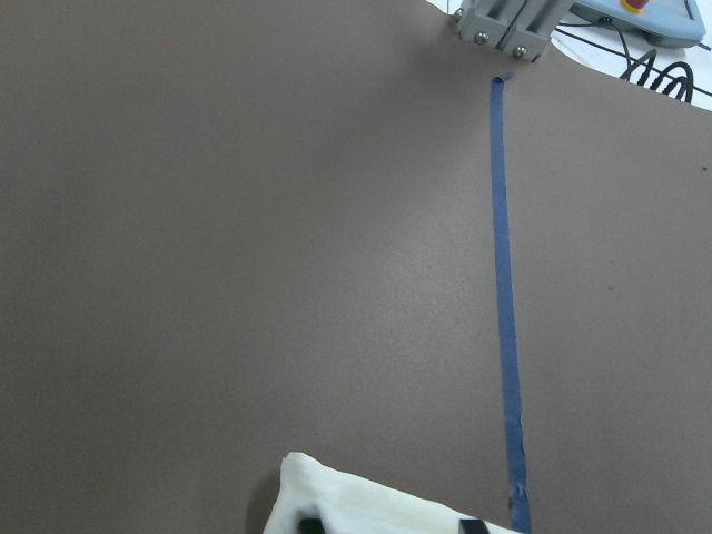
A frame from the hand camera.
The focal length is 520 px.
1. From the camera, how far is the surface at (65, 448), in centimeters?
Approximately 19.8 centimeters
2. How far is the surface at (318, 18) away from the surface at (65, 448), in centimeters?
Approximately 30.6 centimeters
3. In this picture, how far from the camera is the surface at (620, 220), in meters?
Approximately 0.352 meters
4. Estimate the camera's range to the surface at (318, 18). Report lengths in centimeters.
Approximately 36.1 centimeters
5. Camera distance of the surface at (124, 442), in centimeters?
Approximately 20.4 centimeters
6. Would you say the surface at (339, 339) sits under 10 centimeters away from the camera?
No
